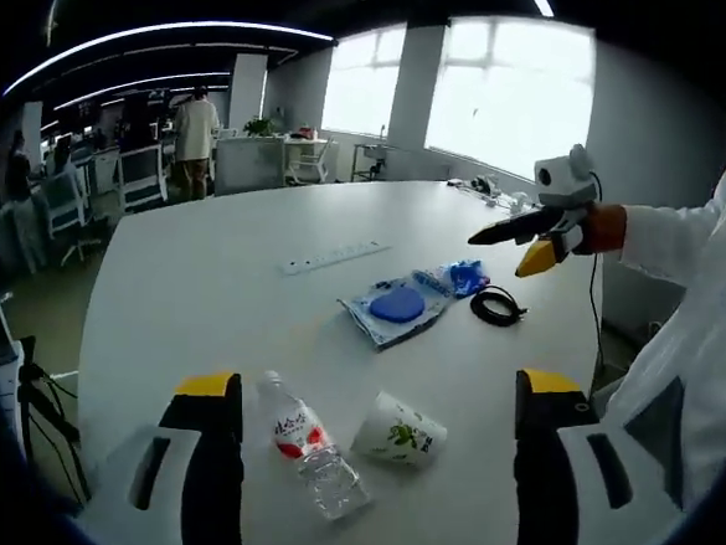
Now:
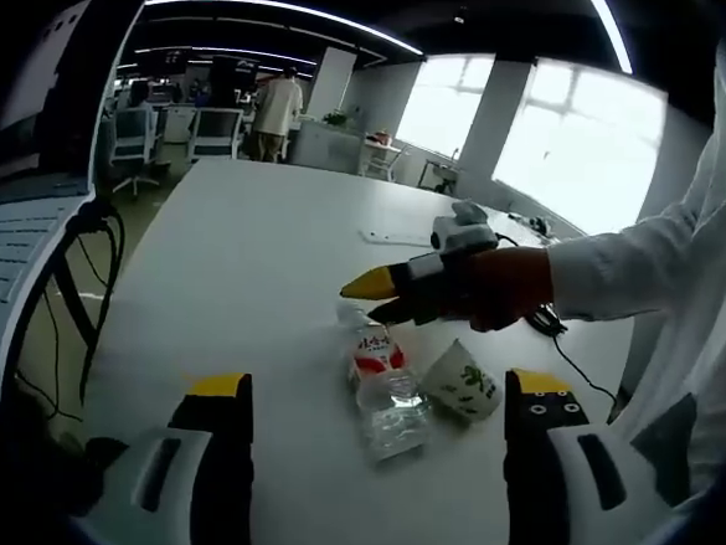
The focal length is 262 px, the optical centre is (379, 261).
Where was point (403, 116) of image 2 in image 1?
[325, 105]
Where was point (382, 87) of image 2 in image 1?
[299, 81]
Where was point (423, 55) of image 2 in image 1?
[334, 39]
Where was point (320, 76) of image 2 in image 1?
[235, 85]
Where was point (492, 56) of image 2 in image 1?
[403, 26]
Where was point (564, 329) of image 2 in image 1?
[521, 313]
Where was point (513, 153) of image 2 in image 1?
[441, 117]
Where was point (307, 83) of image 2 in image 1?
[224, 95]
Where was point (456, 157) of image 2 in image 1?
[384, 133]
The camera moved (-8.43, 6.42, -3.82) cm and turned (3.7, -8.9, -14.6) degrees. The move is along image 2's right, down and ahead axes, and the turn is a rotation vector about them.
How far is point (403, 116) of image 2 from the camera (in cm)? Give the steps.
Same point in image 1: (325, 105)
Lens distortion: too large to triangulate
Estimated depth: about 428.4 cm
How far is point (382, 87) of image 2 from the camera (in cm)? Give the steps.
Same point in image 1: (299, 81)
Lens distortion: too large to triangulate
Estimated depth: about 483.2 cm
